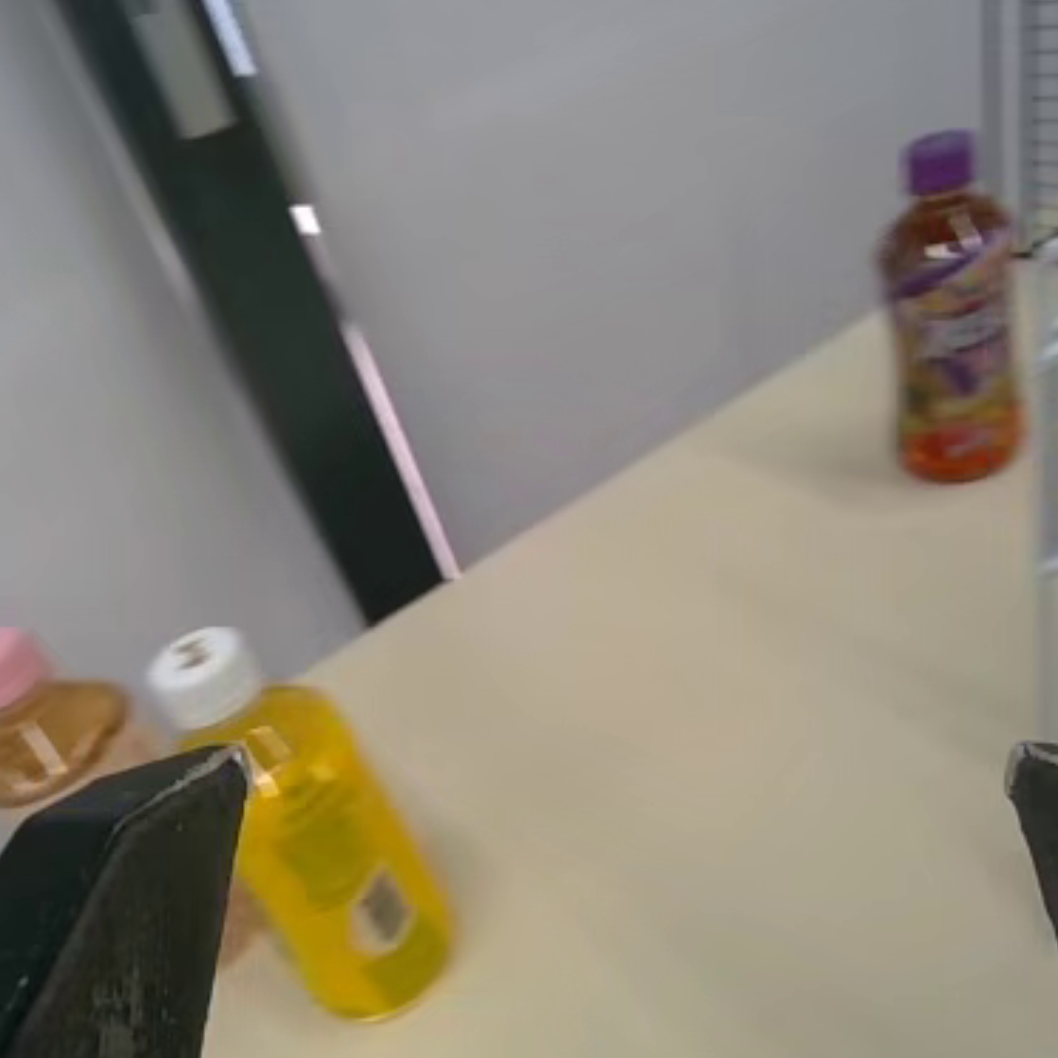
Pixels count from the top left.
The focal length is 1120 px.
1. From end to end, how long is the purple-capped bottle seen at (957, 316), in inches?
6.2 in.
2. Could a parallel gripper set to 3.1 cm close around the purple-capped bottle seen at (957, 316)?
No.
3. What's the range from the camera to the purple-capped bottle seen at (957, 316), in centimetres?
49.3 cm.
